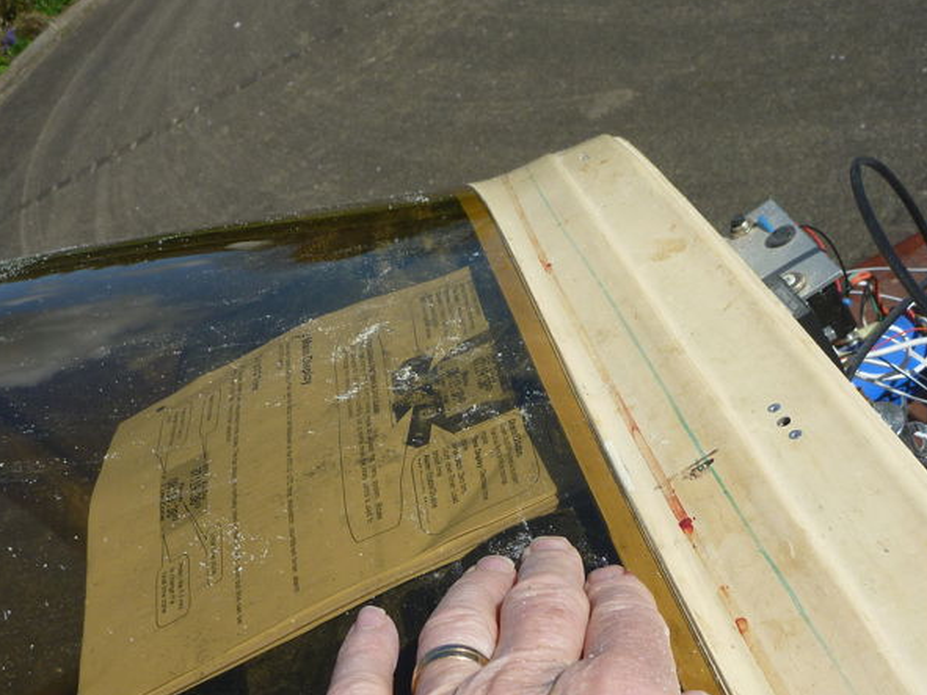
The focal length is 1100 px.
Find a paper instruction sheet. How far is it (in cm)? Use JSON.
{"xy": [298, 491], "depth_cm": 38.3}
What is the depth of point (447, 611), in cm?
34.0
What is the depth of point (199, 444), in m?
0.411
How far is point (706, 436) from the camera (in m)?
0.372
